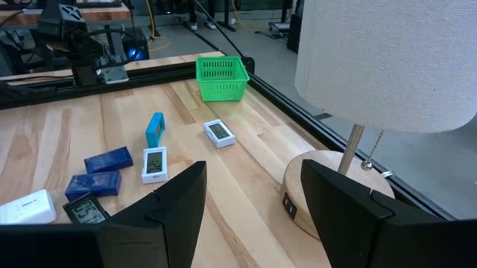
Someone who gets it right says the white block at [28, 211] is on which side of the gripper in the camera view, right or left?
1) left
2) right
1
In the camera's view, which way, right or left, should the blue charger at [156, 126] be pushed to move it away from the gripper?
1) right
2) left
2
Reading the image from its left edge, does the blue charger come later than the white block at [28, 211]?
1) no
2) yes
2
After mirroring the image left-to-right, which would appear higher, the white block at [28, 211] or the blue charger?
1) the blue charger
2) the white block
1
